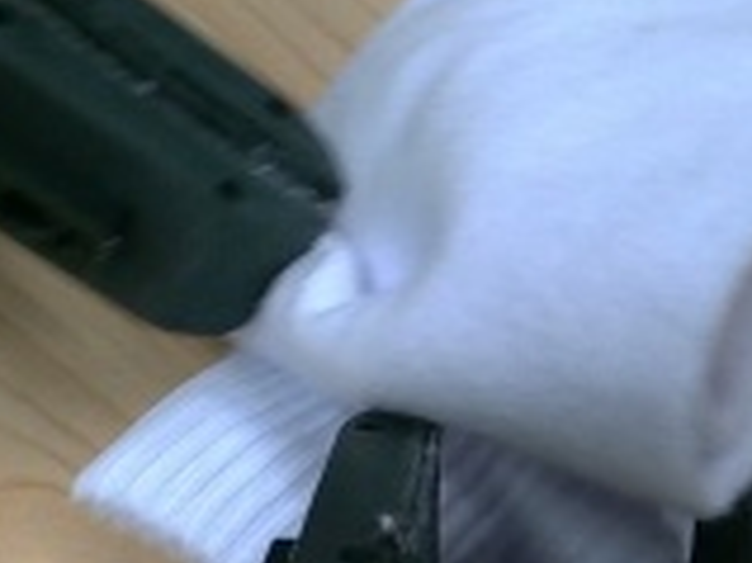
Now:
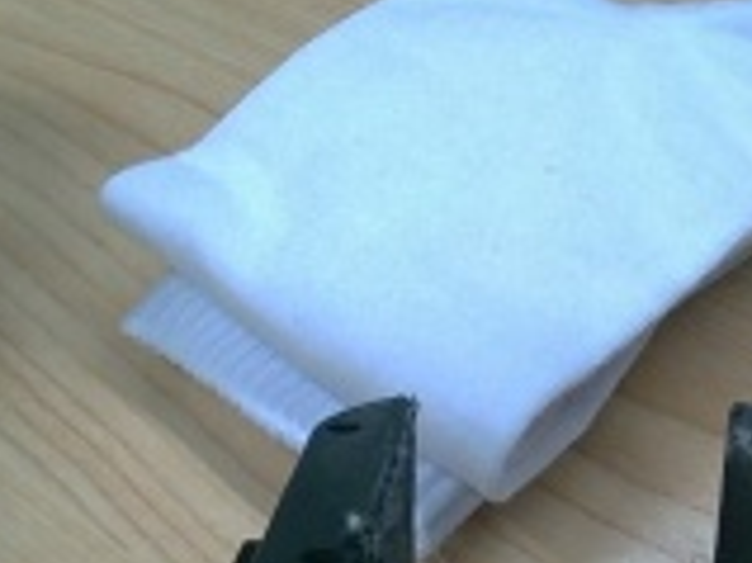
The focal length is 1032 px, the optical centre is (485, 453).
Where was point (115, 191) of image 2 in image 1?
out of view
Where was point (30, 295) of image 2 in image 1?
hidden
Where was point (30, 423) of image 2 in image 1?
hidden
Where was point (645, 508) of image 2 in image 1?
out of view
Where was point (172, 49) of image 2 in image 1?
out of view
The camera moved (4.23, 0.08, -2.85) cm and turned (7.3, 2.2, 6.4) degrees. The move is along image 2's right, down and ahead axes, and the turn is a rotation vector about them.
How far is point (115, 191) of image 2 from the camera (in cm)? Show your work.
Match in image 1: out of view, so can't triangulate
Depth by eye ≈ 16.2 cm
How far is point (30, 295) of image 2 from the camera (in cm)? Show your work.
Match in image 1: hidden, so can't triangulate
Depth by eye ≈ 19.8 cm
